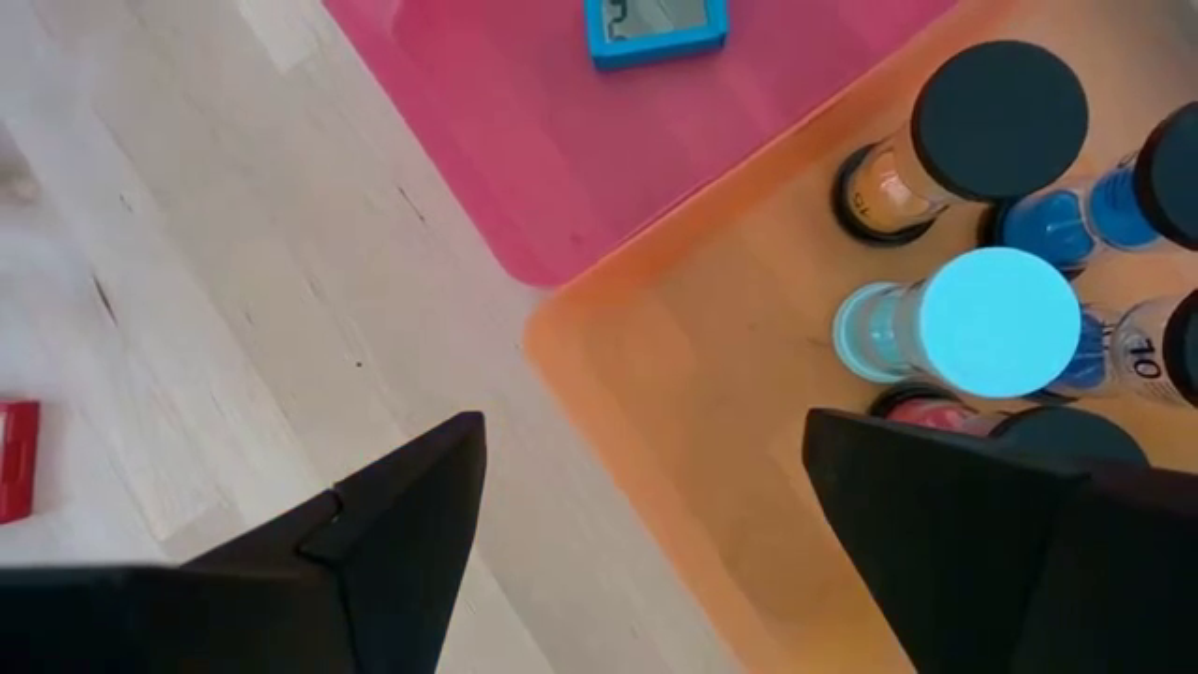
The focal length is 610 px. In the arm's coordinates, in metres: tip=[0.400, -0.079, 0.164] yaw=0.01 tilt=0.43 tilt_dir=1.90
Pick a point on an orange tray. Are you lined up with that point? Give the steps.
Orange tray: pixel (680, 345)
Going straight down, the gripper lands at: (671, 393)
Gap right in the image ≈ 0.004 m
Gap up in the image ≈ 0.022 m
Image right, in the arm's axes = (cos(yaw), sin(yaw)) = (cos(0.01), sin(0.01)) = (1.000, 0.010)
Image up, in the arm's axes = (-sin(yaw), cos(yaw)) = (-0.010, 1.000)
Move = gap right · image right + gap up · image up = 0.004 · (1.000, 0.010) + 0.022 · (-0.010, 1.000) = (0.004, 0.022) m
Target = tip + move = (0.400, -0.079) + (0.004, 0.022) = (0.404, -0.057) m
Length of the move = √(0.004² + 0.022²) = 0.022 m
Lined up (within 0.02 m)? 0.022 ≥ 0.02, so no
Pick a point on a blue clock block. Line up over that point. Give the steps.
Blue clock block: pixel (642, 30)
Going straight down, the gripper lands at: (671, 393)
Gap right in the image ≈ -0.012 m
Gap up in the image ≈ 0.164 m
Image right, in the arm's axes = (cos(yaw), sin(yaw)) = (cos(0.01), sin(0.01)) = (1.000, 0.010)
Image up, in the arm's axes = (-sin(yaw), cos(yaw)) = (-0.010, 1.000)
Move = gap right · image right + gap up · image up = -0.012 · (1.000, 0.010) + 0.164 · (-0.010, 1.000) = (-0.014, 0.164) m
Target = tip + move = (0.400, -0.079) + (-0.014, 0.164) = (0.386, 0.085) m
Length of the move = √((-0.014)² + 0.164²) = 0.165 m
Lined up to begin with (within 0.02 m)? 0.165 ≥ 0.02, so no
